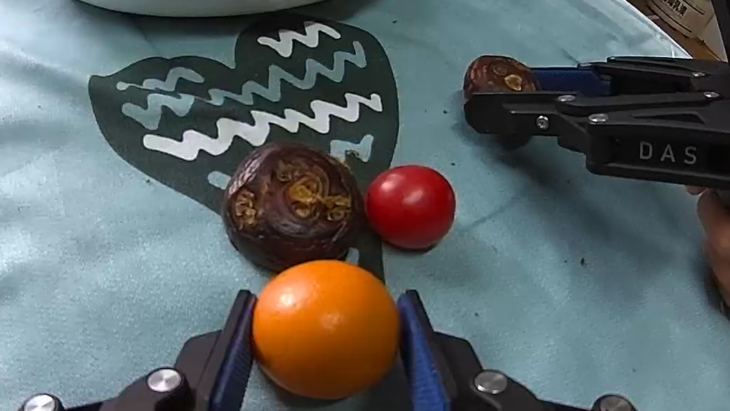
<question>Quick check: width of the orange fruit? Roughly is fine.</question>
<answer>4 cm.</answer>
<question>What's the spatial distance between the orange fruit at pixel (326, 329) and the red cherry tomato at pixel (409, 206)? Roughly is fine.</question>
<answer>6 cm.</answer>
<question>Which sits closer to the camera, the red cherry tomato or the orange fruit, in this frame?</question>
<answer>The orange fruit.</answer>
